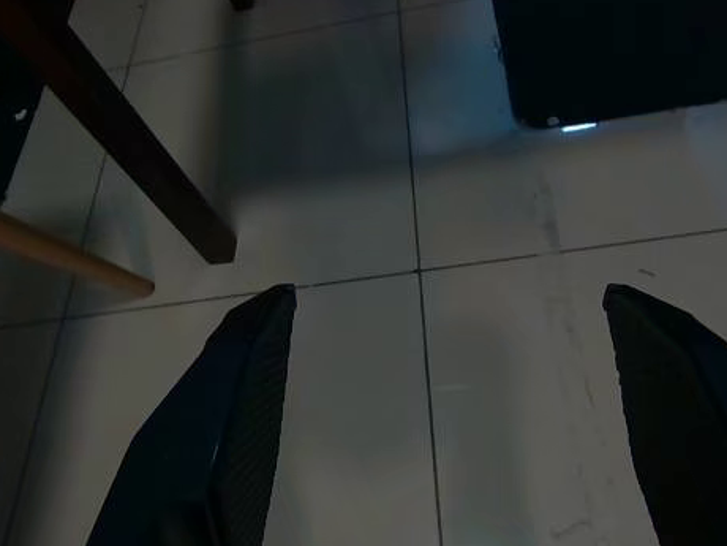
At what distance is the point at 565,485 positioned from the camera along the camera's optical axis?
70.2cm

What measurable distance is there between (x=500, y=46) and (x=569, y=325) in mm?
495

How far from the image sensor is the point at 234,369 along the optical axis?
0.082 meters

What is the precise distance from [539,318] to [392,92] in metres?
0.454

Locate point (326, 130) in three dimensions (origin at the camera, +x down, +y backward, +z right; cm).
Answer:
(-23.0, -102.3, -6.0)

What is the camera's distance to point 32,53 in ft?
1.965

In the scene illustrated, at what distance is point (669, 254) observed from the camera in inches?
31.33

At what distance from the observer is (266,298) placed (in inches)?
4.16

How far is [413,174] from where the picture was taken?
94.2 centimetres

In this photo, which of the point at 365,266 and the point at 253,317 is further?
the point at 365,266

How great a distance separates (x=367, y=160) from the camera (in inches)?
38.38

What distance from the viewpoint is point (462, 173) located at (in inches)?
36.36

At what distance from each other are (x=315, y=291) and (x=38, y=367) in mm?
413

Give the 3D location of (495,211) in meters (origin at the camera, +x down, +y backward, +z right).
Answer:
(-0.086, -0.881, 0.182)

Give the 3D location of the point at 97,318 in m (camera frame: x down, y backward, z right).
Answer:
(0.065, -0.953, -0.387)

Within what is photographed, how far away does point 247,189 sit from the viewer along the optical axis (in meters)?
1.001

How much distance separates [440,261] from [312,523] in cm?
35.6

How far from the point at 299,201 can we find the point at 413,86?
270mm

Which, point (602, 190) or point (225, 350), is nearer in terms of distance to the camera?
point (225, 350)

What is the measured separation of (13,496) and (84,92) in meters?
0.541
